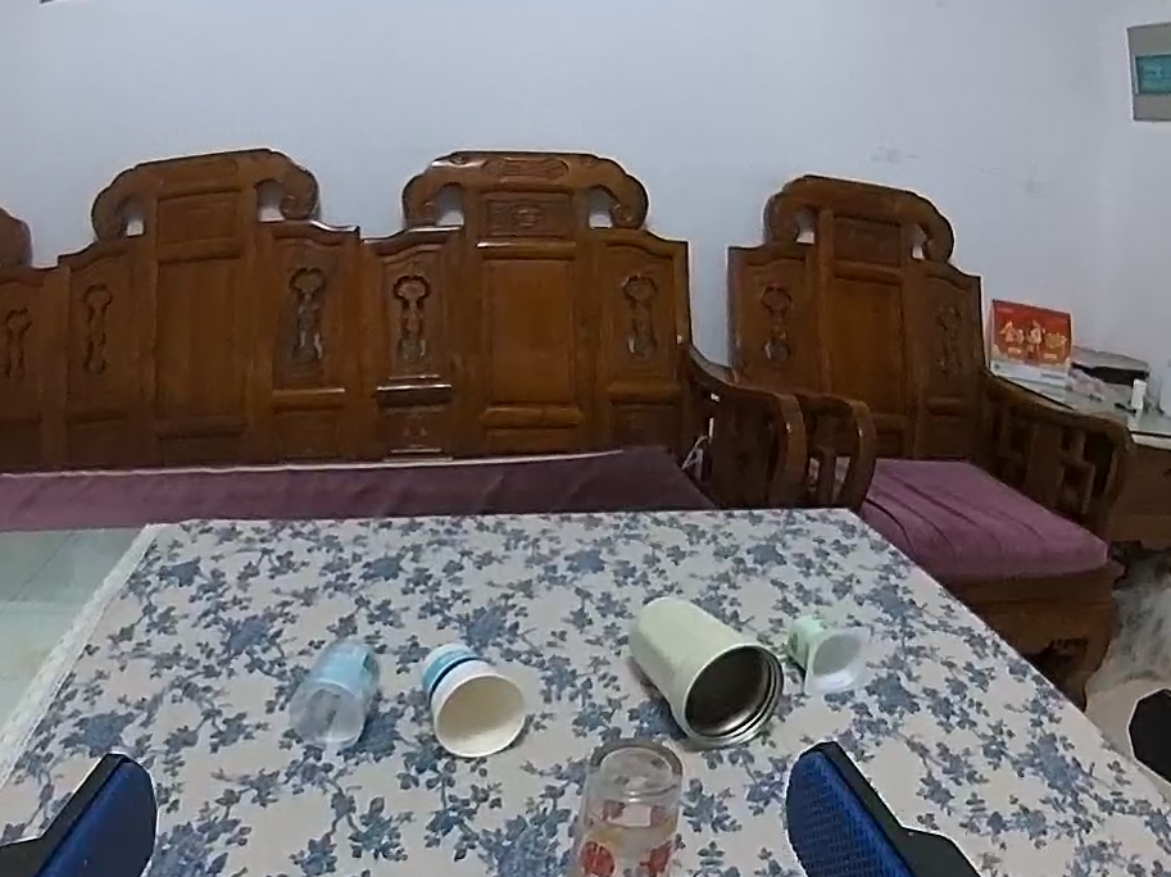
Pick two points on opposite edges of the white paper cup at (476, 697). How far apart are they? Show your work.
Real size: about 6.9 cm
Edge pixels: (430, 709), (518, 687)
Size in pixels = sqrt((518 - 430)^2 + (709 - 687)^2) = 91 px
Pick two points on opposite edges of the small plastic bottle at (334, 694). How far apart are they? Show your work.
Real size: about 9.1 cm
Edge pixels: (315, 744), (355, 640)
Size in pixels = sqrt((355 - 315)^2 + (744 - 640)^2) = 111 px
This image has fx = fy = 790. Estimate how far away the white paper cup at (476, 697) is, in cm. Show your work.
Depth = focal length * real size / size in pixels = 790 * 6.9 / 91 = 59.9 cm
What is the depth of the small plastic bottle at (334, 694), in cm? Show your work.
Depth = focal length * real size / size in pixels = 790 * 9.1 / 111 = 64.8 cm
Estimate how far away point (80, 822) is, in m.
0.093
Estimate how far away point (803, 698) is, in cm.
65.4
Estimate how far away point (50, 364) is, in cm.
160.5
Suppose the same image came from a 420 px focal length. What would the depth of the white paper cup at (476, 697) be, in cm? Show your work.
Depth = focal length * real size / size in pixels = 420 * 6.9 / 91 = 31.8 cm
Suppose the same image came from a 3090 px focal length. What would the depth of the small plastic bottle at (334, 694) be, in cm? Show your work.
Depth = focal length * real size / size in pixels = 3090 * 9.1 / 111 = 253.3 cm
